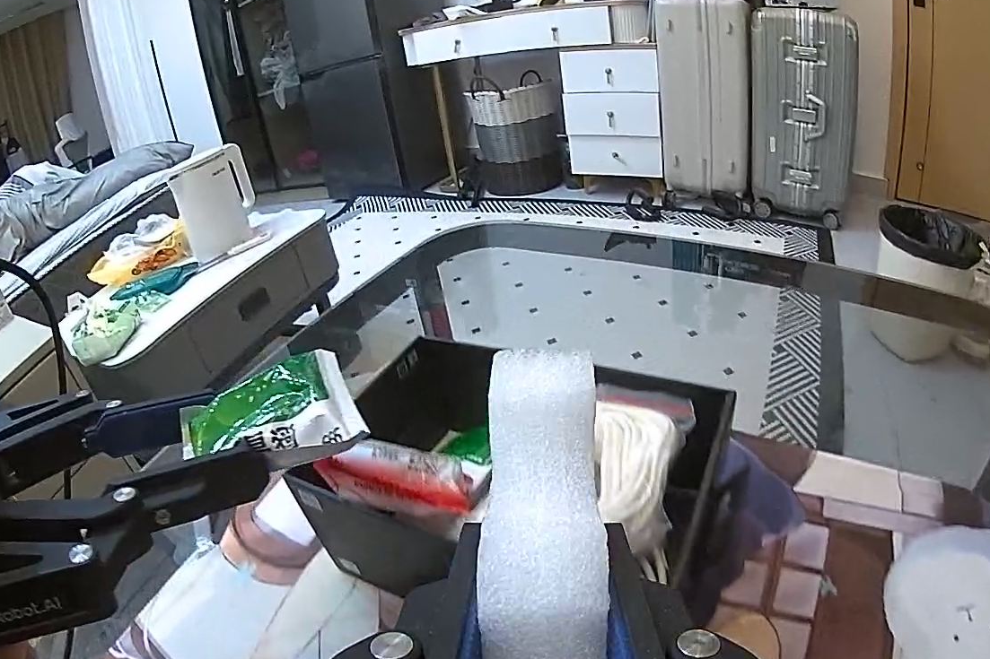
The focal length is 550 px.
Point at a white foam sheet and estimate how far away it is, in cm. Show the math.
Pixel: (541, 585)
Edges: (478, 564), (608, 564)
Span in the image = 608 − 478 = 130 px
Physical span ≈ 2.4 cm
Distance = focal length × physical span ÷ span in the image = 550 × 2.4 ÷ 130 = 10.2 cm
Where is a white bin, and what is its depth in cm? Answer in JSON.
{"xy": [910, 338], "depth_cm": 42.1}
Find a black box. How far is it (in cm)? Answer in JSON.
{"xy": [432, 390], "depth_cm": 31.2}
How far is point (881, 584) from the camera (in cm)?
22.8
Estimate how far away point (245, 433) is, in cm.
16.0
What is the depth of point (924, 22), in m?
1.291
